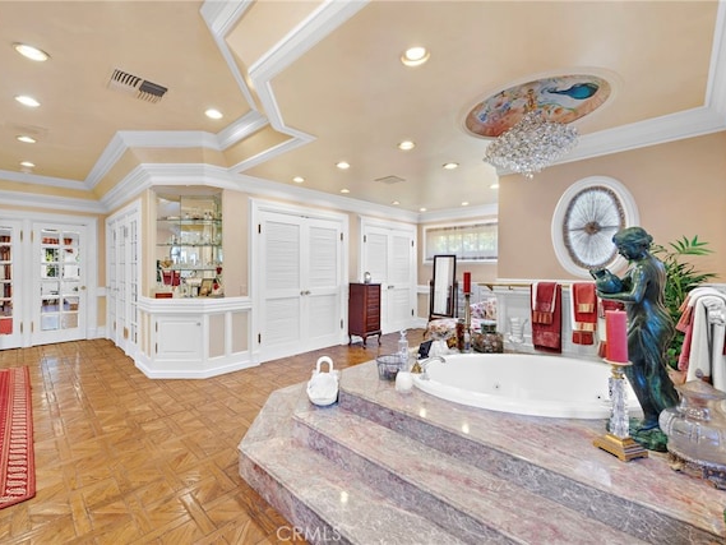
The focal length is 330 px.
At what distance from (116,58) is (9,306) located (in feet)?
16.7

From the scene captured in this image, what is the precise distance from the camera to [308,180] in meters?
4.35

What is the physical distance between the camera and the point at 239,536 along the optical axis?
157 centimetres

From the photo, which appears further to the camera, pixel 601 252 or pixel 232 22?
pixel 601 252

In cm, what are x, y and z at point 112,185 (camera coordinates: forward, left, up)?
(465, 360, 125)

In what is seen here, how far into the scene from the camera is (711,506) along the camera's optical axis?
1.19 meters

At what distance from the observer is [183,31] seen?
1864 mm

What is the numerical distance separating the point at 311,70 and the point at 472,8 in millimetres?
858

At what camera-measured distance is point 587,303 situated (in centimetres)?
279

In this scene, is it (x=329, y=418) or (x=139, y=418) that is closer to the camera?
(x=329, y=418)

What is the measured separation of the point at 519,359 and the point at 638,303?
1.22 m

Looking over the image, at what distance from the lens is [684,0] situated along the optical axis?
4.57ft

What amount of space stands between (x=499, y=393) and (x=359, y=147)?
95.6 inches

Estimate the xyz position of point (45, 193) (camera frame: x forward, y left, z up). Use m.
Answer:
(5.02, 4.98, 1.24)

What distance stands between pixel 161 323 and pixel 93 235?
10.5ft

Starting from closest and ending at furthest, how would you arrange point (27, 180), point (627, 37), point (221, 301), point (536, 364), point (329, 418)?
point (627, 37), point (329, 418), point (536, 364), point (221, 301), point (27, 180)

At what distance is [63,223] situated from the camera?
5.29m

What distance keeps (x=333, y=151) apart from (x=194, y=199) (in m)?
2.10

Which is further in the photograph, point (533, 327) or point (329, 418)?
point (533, 327)

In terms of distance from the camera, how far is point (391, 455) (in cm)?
171

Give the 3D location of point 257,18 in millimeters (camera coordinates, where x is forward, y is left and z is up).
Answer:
(1634, 529, 1257)

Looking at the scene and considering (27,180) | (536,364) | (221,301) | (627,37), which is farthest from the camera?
(27,180)

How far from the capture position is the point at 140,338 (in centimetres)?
402
